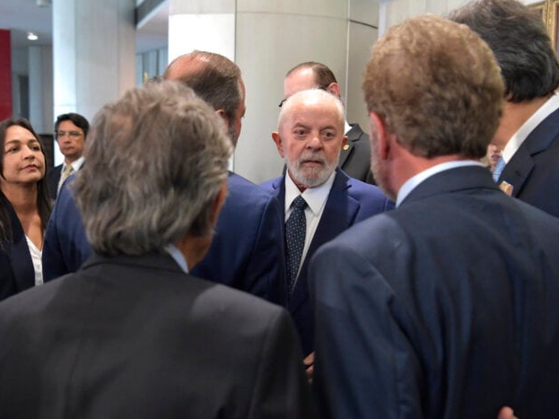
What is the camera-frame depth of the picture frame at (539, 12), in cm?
509.0
